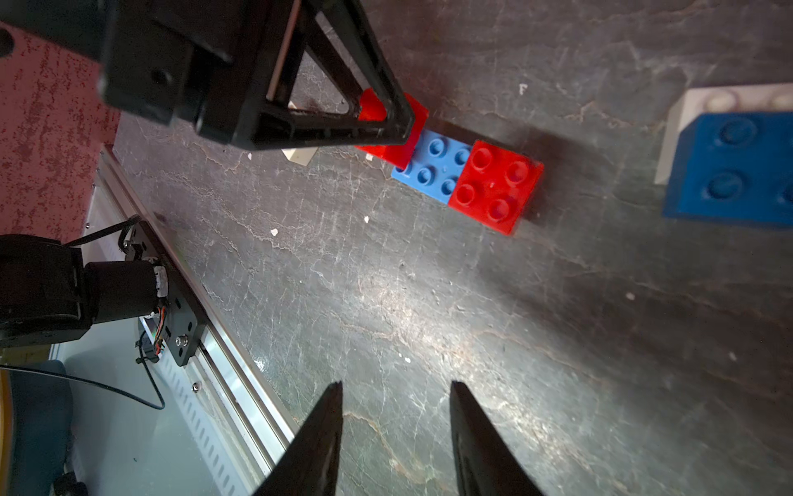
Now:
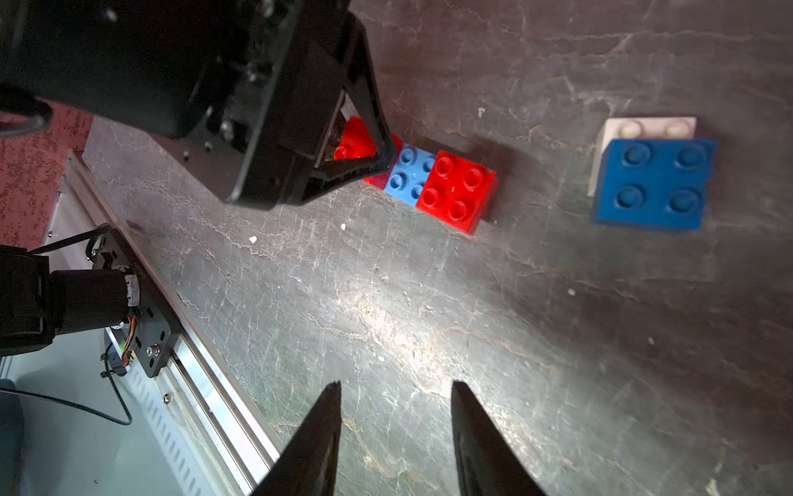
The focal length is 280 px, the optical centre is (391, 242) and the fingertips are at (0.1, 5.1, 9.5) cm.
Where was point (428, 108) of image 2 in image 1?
[460, 87]
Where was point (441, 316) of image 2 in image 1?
[474, 318]
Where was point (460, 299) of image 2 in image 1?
[495, 300]
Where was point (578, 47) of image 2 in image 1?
[646, 4]
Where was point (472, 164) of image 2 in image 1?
[515, 156]
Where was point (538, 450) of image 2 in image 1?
[585, 470]
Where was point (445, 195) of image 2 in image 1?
[482, 192]
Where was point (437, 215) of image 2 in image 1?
[473, 215]
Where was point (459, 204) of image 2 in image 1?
[500, 203]
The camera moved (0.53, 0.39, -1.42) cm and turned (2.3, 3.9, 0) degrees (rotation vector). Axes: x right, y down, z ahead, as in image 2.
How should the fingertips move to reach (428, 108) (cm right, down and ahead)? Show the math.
Match in image 1: (460, 87)
Lens distortion: small
Corrected for the turn = (460, 87) rotated by (-2.3, -3.9, 0) degrees = (439, 103)
Disparity in x = 439 - 428 = 11 px
Pixels from centre = 439 - 391 = 48 px
Depth = (focal length * move right - pixels from centre * move ahead) / disparity = (280 * 0.53 - 48 * (-1.42)) / 11 = (148.4 - (-68.16)) / 11 = 216.56 / 11 = 19.7 cm
Right of the camera: about 2.6 cm
Down from the camera: about -8.8 cm
From the fingertips = (right, down, depth) - fingertips = (2.6, -8.8, 19.7) - (0.1, 5.1, 9.5) = (2.5, -13.9, 10.2) cm
Between the fingers? no
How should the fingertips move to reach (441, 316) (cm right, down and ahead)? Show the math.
Match in image 1: (474, 318)
Lens distortion: small
Corrected for the turn = (474, 318) rotated by (-2.3, -3.9, 0) degrees = (454, 329)
Disparity in x = 454 - 441 = 13 px
Pixels from centre = 454 - 391 = 63 px
Depth = (focal length * move right - pixels from centre * move ahead) / disparity = (280 * 0.53 - 63 * (-1.42)) / 13 = (148.4 - (-89.46)) / 13 = 237.86 / 13 = 18.3 cm
Right of the camera: about 3.3 cm
Down from the camera: about 4.5 cm
From the fingertips = (right, down, depth) - fingertips = (3.3, 4.5, 18.3) - (0.1, 5.1, 9.5) = (3.2, -0.6, 8.8) cm
Between the fingers? no
